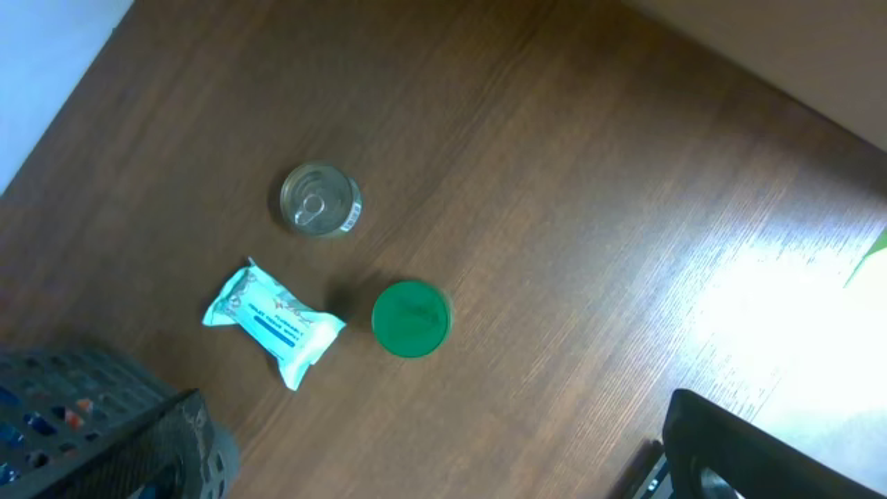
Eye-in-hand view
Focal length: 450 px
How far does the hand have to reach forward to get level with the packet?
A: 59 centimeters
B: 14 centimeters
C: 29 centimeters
C
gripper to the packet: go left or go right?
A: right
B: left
B
